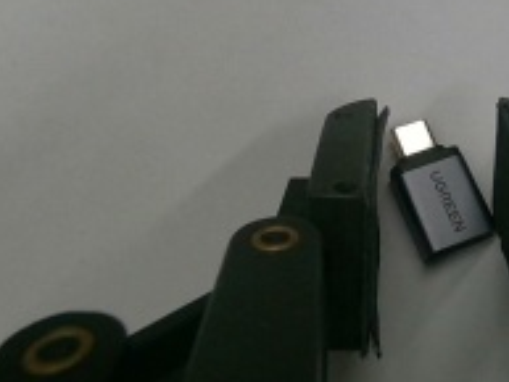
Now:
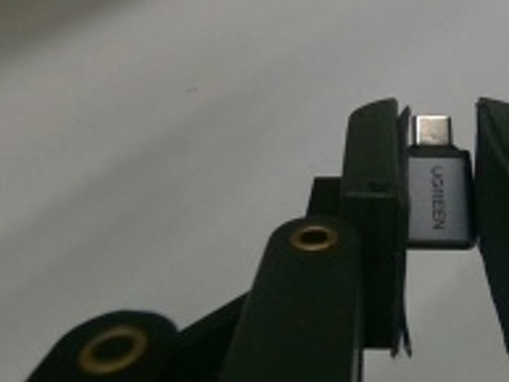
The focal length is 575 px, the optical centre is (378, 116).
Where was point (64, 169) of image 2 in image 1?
out of view
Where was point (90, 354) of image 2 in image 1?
on the gripper
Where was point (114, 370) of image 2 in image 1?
on the gripper
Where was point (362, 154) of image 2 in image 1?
on the gripper
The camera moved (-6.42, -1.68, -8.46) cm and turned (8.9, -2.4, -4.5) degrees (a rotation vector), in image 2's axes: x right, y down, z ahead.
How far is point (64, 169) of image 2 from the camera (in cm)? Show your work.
Match in image 1: out of view, so can't triangulate
Depth by eye: about 19.4 cm
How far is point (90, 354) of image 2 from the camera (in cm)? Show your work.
Match in image 1: it moves with the camera, so can't triangulate
Depth by eye: about 5.7 cm
